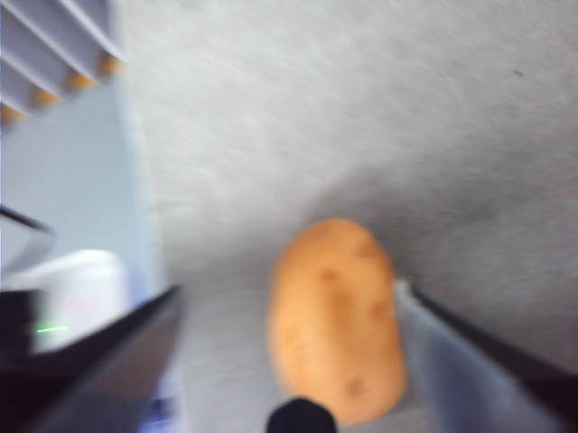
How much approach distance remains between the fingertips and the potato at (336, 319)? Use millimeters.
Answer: 21
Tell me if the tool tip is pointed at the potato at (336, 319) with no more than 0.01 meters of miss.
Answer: No
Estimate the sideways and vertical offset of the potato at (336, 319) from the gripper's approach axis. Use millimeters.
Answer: 16 right, 25 down
